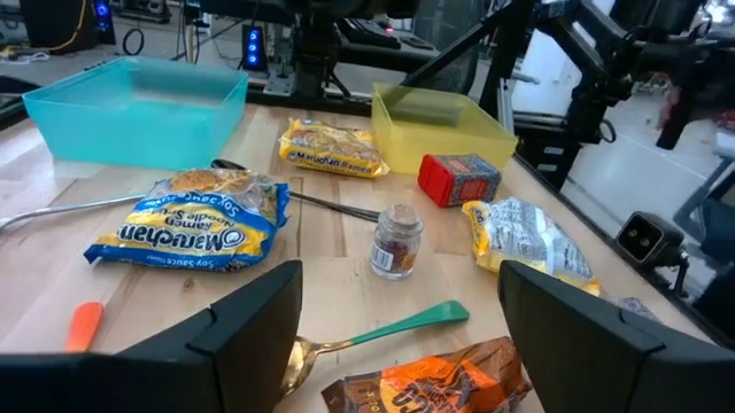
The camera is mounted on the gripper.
Tell me how far into the scene the blue-and-yellow ramen pack @ x=188, y=220 sits, measured from the camera. No need to be exact. -> 30 cm.
Would you say the yellow ramen pack @ x=333, y=149 lies more than 80 cm from where the camera is? Return a boolean. -> False
how far away is the blue-and-yellow ramen pack @ x=188, y=220 from the small jar @ x=395, y=239
No need to be exact. -> 17 cm.
How much distance separates the camera from the green-handled spoon @ x=391, y=330? No need to be exact. -> 26 cm.
